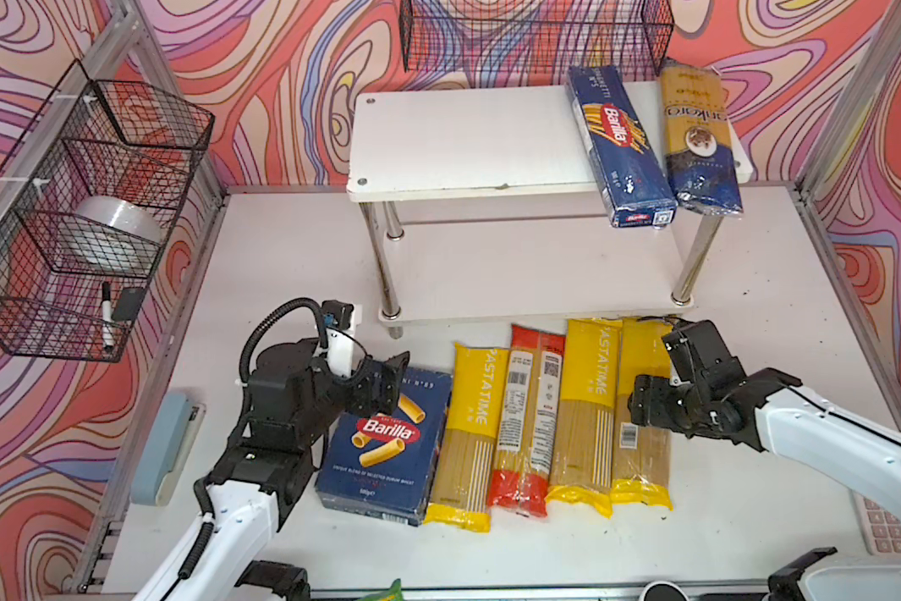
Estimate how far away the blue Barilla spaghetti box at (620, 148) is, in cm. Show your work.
Real size ≈ 8.3 cm
Edges: (589, 157), (652, 139)
Apparent size = √((652 − 589)² + (157 − 139)²) = 66 px
Focal length ≈ 620 px
Depth = focal length × real size / apparent size = 620 × 8.3 / 66 = 78.0 cm
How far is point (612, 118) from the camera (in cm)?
77.3
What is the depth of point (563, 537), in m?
0.825
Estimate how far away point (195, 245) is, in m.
1.198
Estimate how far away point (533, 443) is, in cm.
87.6
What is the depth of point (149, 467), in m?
0.833
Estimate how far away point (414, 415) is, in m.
0.861
